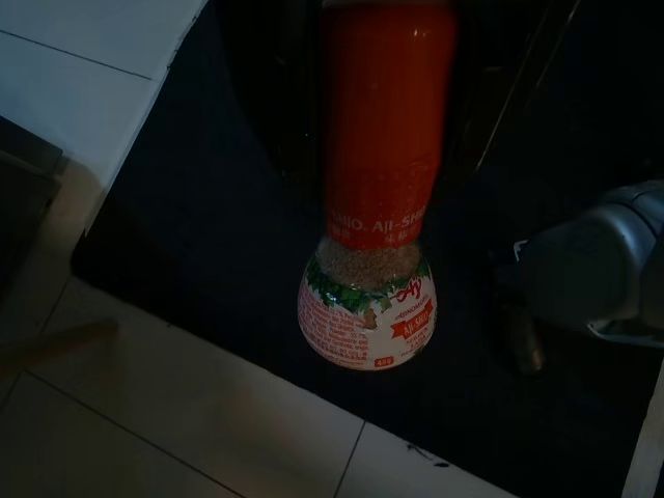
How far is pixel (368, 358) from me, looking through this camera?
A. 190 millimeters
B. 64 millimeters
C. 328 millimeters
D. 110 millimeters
D
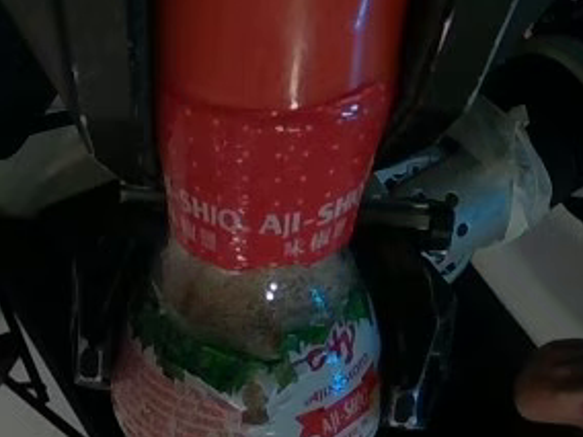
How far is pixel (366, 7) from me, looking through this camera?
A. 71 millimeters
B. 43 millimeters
A
